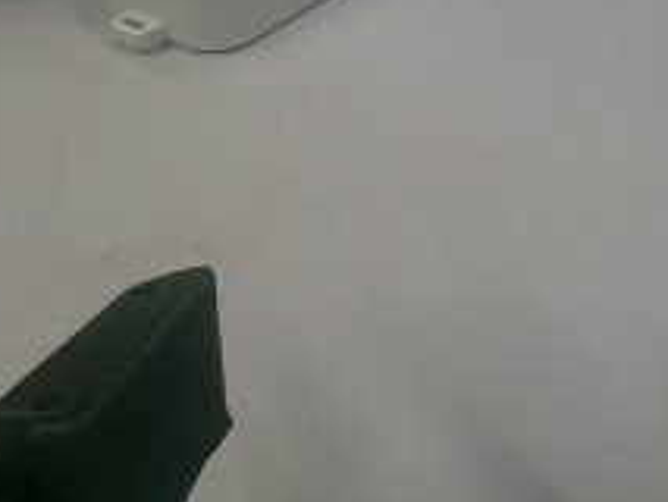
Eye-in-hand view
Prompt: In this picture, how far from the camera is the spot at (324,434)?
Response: 14.1 cm

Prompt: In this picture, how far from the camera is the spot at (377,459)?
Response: 13.6 cm

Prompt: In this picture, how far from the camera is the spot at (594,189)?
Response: 18.2 cm

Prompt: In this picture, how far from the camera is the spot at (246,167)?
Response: 20.3 cm

